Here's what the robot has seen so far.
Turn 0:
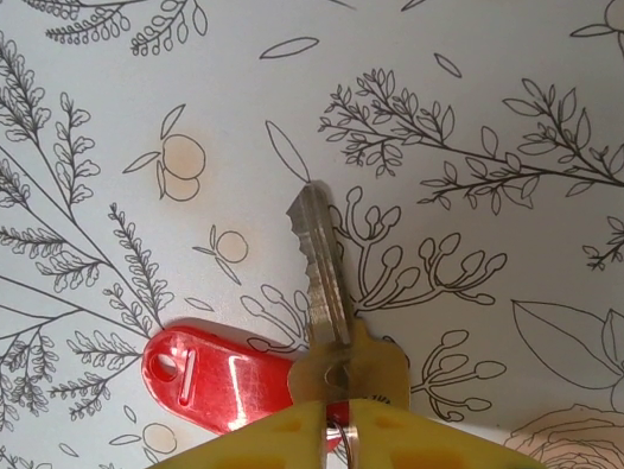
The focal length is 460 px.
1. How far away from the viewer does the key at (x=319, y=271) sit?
around 3.6 inches
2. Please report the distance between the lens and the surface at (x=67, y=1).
around 3.6 inches
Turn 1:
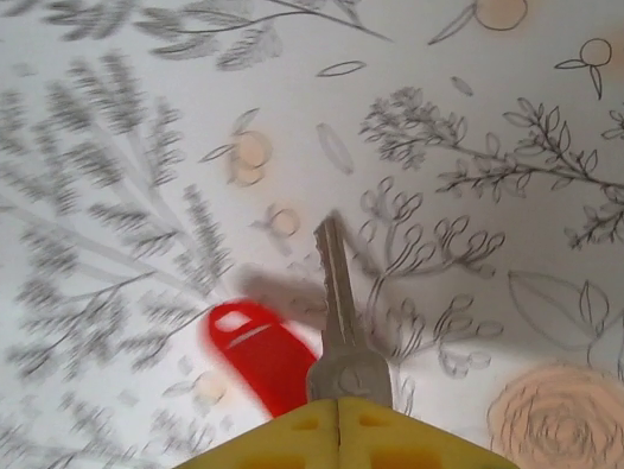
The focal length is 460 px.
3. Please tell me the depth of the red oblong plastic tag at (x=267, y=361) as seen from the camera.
around 5.0 inches
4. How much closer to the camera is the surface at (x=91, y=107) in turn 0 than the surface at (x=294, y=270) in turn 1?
1.0 inches
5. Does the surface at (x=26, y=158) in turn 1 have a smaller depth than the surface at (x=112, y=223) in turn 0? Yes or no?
no
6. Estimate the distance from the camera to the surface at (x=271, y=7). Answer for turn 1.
around 4.4 inches
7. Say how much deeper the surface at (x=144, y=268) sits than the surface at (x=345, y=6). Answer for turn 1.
around 1.0 inches
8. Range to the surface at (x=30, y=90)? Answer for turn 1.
around 5.2 inches
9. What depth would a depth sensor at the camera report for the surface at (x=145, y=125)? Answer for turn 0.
around 3.7 inches
